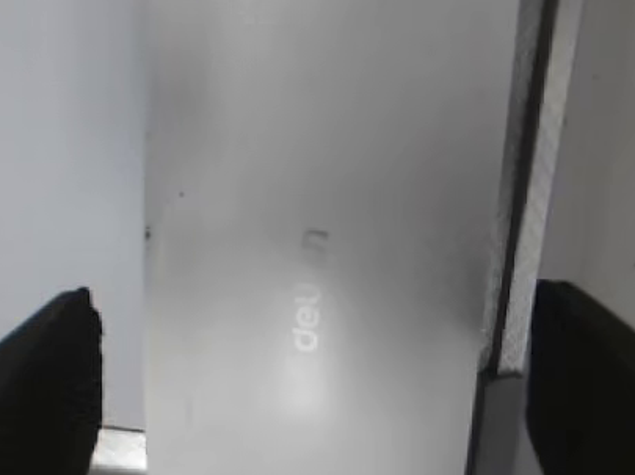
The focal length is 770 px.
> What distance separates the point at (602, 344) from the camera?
99 mm
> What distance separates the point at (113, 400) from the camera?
196 mm
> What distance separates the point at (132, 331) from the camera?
188 mm
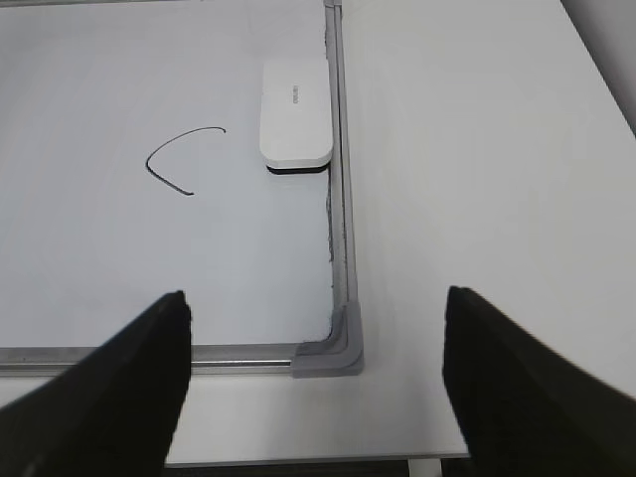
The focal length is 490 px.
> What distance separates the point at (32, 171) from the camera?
434 mm
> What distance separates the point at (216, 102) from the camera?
480 mm
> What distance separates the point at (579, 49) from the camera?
519 mm
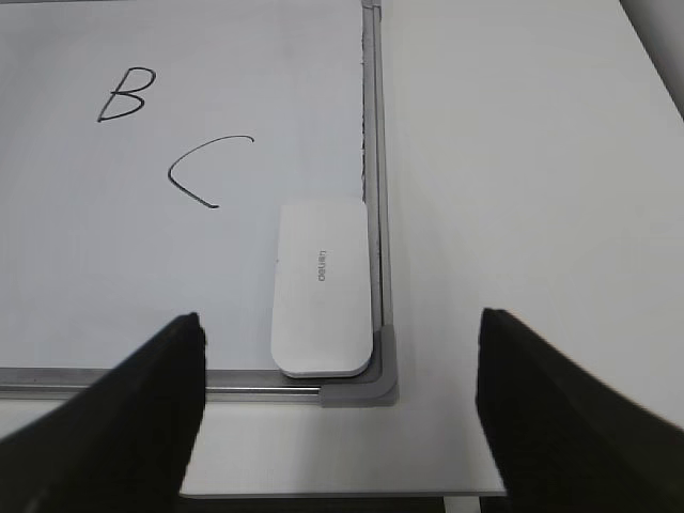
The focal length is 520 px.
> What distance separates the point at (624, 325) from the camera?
355 mm
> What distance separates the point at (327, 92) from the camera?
491 mm
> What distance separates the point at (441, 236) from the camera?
399 mm
